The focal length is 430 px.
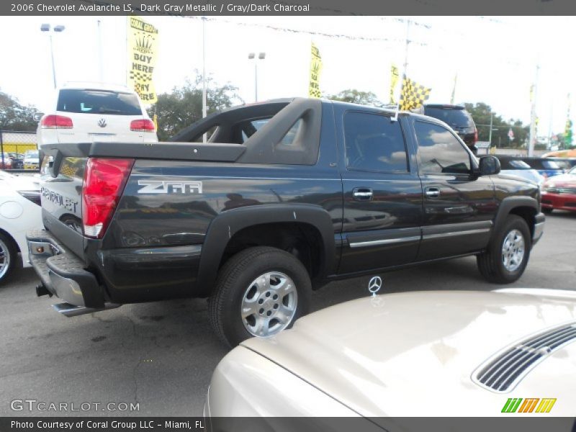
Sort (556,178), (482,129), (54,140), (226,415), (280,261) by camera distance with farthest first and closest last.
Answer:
(482,129)
(556,178)
(54,140)
(280,261)
(226,415)

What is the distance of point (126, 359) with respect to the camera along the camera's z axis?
10.2 ft

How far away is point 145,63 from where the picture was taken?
42.3 feet

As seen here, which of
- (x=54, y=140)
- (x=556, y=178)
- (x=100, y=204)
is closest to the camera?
(x=100, y=204)

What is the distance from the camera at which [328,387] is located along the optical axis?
1.35 metres

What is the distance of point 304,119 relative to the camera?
3.44 m

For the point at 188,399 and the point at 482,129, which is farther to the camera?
the point at 482,129

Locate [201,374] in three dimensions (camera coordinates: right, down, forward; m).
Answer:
(-0.59, 1.08, 2.93)

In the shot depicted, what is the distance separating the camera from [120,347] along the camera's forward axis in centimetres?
329

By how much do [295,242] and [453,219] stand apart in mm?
1805

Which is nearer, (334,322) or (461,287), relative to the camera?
(334,322)

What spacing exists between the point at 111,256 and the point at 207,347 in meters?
1.18

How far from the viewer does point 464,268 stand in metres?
5.88

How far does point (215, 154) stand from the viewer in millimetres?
2869

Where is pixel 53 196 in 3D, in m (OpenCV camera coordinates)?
(-1.82, -0.15, 3.33)

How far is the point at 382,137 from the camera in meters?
3.91

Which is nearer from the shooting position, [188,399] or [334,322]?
[334,322]

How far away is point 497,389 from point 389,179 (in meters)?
2.68

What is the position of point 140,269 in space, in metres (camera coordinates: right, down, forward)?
(-0.90, 0.33, 2.62)

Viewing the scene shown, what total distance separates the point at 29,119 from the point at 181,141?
34190mm

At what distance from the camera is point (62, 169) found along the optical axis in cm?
311

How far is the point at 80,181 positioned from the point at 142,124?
5.25m

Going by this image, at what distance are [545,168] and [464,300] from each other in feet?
51.3
